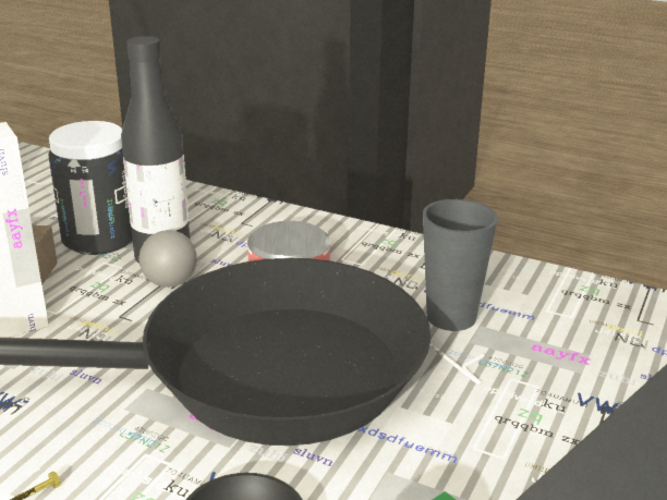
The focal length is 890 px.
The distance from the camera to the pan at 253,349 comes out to 79.4 centimeters.
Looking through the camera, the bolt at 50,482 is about 64.1 centimeters away.
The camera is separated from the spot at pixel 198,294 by 81.8 centimeters.
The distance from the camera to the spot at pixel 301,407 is 72.3 centimeters.
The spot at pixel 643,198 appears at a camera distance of 254.4 centimeters.
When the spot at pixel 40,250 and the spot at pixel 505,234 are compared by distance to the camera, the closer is the spot at pixel 40,250.
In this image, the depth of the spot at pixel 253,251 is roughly 89.4 centimeters.
